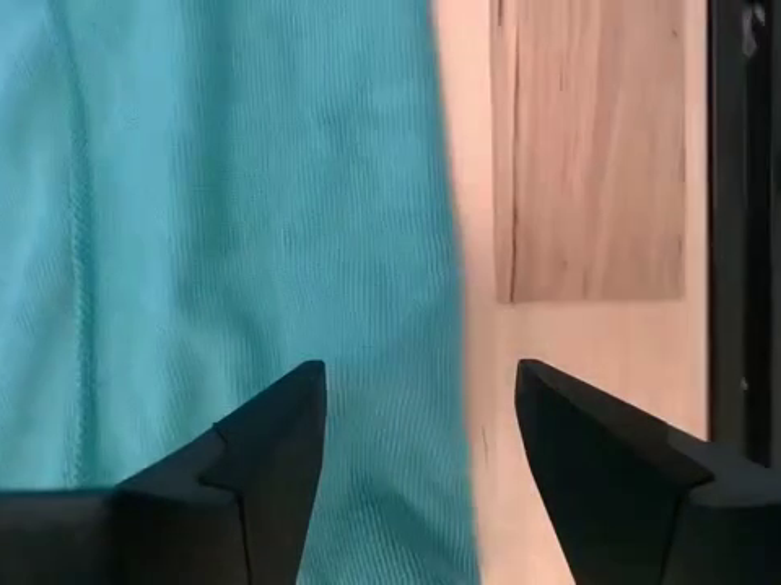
what in-plane offset gets the end effector aligned with the cloth at (152, 216) in the wrist cam view
I need it in cm.
7.6 left / 2.6 up

How far into the scene is the cloth at (152, 216), counting from the camera? I need it in cm. Leave out the unit.
15.1

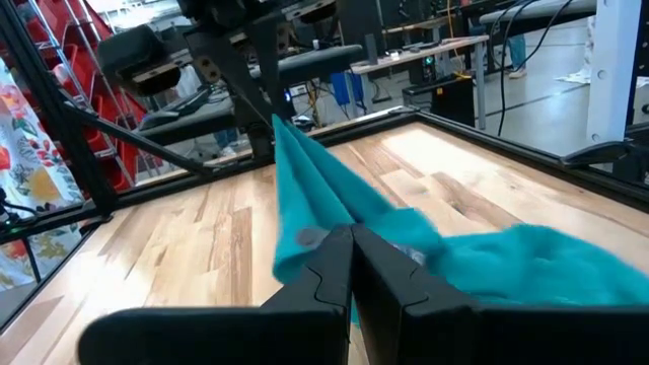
what in-plane offset gets the end effector aligned with the cloth at (523, 265) in the wrist cam view
I need it in cm.
15.6 right / 10.2 down

How far into the scene is the cloth at (523, 265), counting from the camera? I need it in cm. Leave out the unit.
26.9

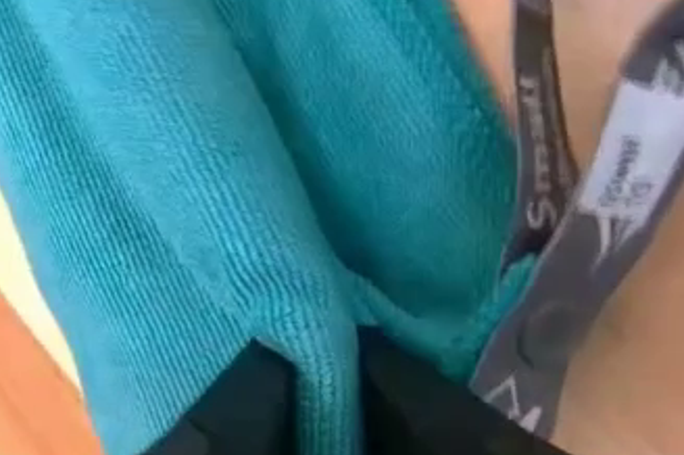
what in-plane offset gets the end effector aligned with the cloth at (330, 168) in the wrist cam view
I need it in cm.
0.2 right / 2.6 up

How far into the scene is the cloth at (330, 168), counting from the camera? I need it in cm. Leave out the unit.
12.4

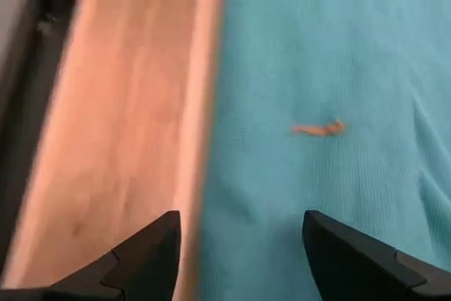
what in-plane offset gets the end effector aligned with the cloth at (393, 66) in the wrist cam view
I need it in cm.
8.6 right / 5.1 up

How far into the scene is the cloth at (393, 66), counting from the camera? I need it in cm. Leave out the unit.
16.9

